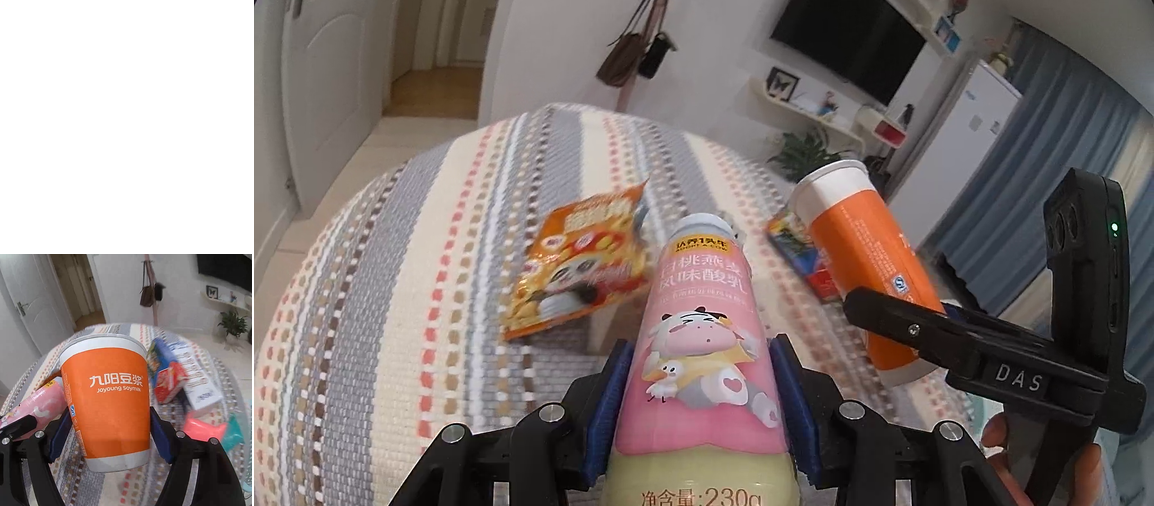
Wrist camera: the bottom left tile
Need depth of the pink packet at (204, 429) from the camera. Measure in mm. 121 mm.
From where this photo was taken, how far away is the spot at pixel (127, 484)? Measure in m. 0.123 m.
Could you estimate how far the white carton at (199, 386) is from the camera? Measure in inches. 6.3 in.
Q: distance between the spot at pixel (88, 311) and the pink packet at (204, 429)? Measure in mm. 3466 mm.
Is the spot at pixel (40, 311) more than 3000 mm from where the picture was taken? No.
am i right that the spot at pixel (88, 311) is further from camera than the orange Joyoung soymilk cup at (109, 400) Yes.
